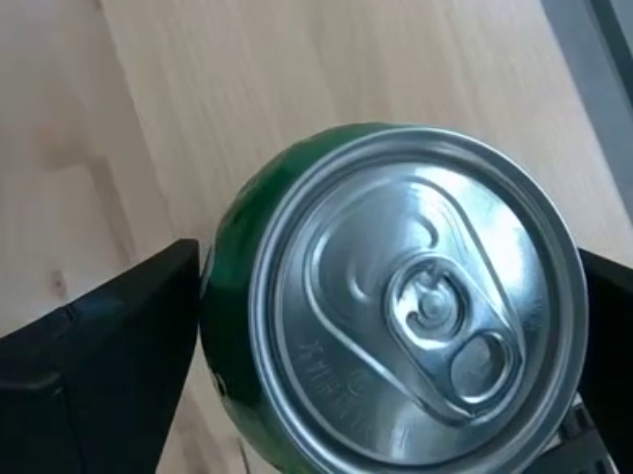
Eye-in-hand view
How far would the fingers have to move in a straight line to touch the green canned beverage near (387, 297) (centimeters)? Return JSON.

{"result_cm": 3.3}

